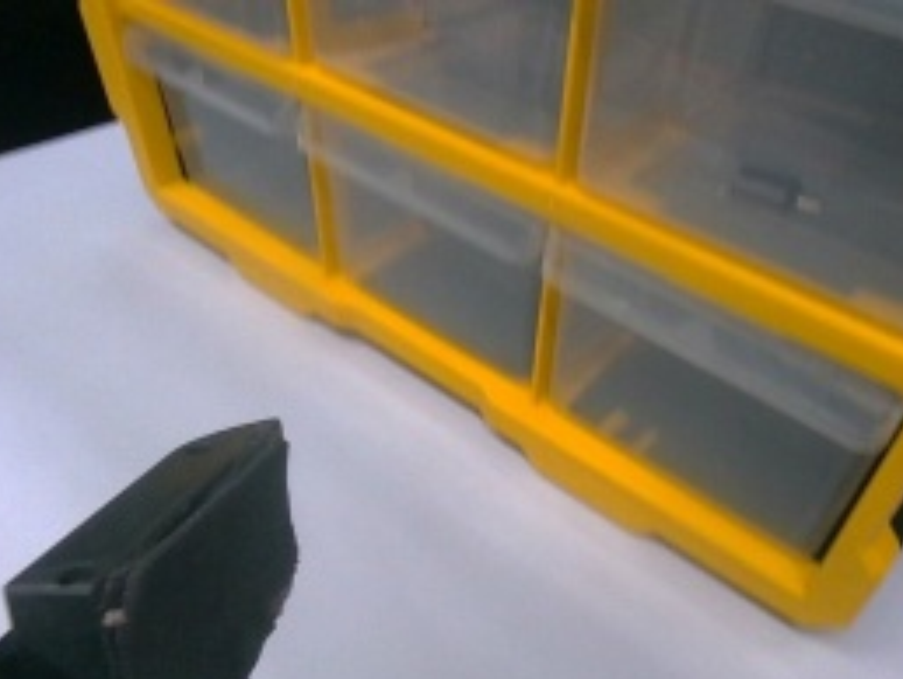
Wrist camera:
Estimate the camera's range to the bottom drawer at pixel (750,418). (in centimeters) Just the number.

23.4

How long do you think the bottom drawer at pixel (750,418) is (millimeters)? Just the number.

110

